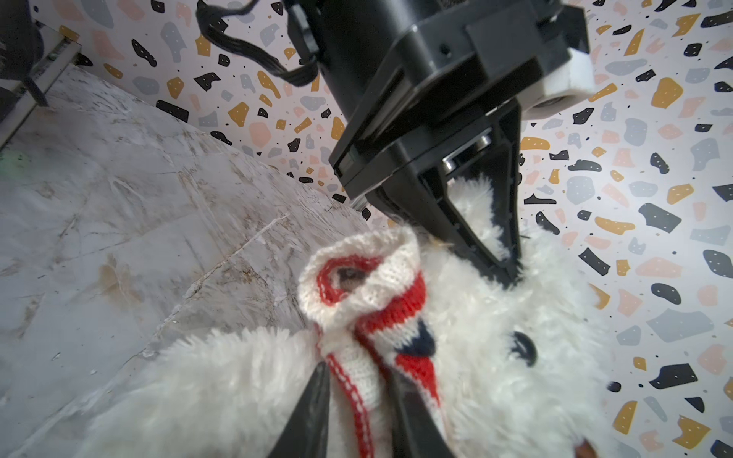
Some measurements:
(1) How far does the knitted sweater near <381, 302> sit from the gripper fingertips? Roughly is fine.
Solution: approx. 0.03 metres
